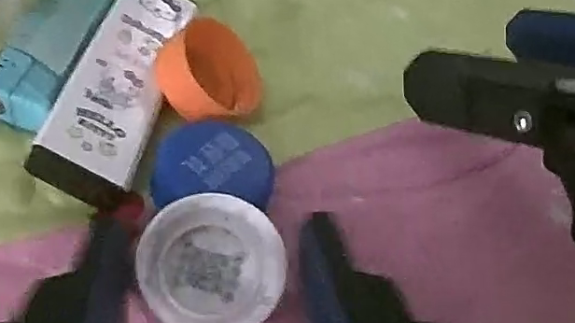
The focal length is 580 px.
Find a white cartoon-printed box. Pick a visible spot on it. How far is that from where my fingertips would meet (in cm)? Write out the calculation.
Where the fingertips would meet: pixel (214, 228), depth ~ 13.1 cm
White cartoon-printed box: pixel (112, 91), depth ~ 14.6 cm
Ahead = object depth - fingertip depth = 14.6 - 13.1 = 1.5 cm
Right of the fingertips ~ -2.6 cm
Down from the fingertips ~ -3.1 cm
Straight-line distance = sqrt(ahead**2 + right**2 + down**2) = sqrt(1.5**2 + (-2.6)**2 + (-3.1)**2) = 4.3 cm
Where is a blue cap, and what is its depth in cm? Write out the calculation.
Pixel: (215, 166)
Opposite edges: (152, 166), (274, 164)
Size in pixels = sqrt((274 - 152)**2 + (166 - 164)**2) = 122 px
True size ~ 3.0 cm
Distance = focal length * true size / size in pixels = 580 * 3.0 / 122 = 14.3 cm
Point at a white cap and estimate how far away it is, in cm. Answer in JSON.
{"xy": [212, 269], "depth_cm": 11.5}
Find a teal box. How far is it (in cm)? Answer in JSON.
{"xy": [61, 35], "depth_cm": 16.1}
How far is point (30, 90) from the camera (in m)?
0.144
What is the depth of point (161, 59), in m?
0.154
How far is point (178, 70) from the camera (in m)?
0.150
